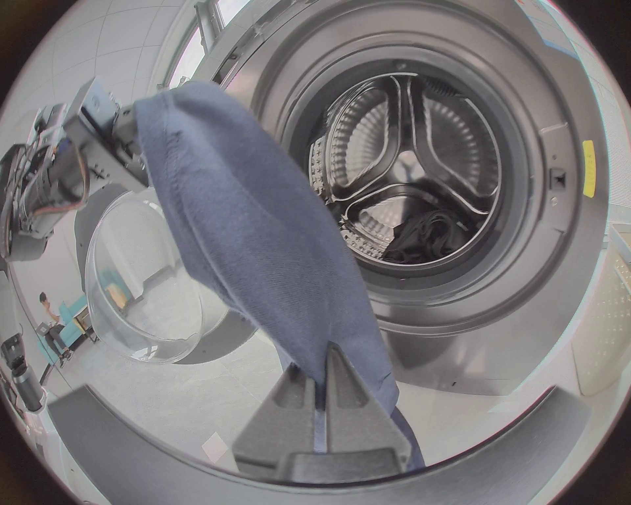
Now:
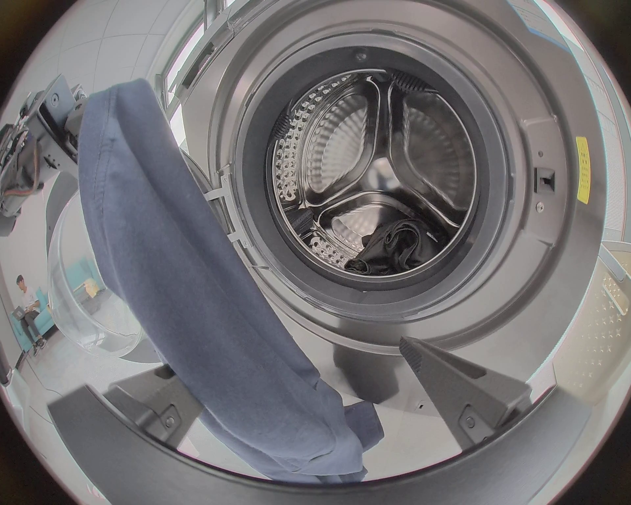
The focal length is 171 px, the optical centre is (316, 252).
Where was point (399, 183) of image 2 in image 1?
[424, 174]
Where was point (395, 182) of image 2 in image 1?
[419, 173]
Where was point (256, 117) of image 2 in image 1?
[296, 122]
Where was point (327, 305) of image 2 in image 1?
[371, 293]
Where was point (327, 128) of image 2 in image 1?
[347, 123]
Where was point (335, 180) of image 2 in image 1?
[361, 174]
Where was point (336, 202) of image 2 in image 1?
[363, 195]
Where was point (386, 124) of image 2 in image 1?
[407, 114]
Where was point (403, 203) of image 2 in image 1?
[427, 192]
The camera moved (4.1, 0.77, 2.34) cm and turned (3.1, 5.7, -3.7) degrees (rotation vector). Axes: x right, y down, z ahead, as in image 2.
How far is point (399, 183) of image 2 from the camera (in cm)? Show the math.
Match in image 1: (424, 174)
Lens distortion: too large to triangulate
Depth by eye ≈ 36.4 cm
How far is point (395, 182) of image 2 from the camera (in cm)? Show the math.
Match in image 1: (419, 173)
Lens distortion: too large to triangulate
Depth by eye ≈ 36.9 cm
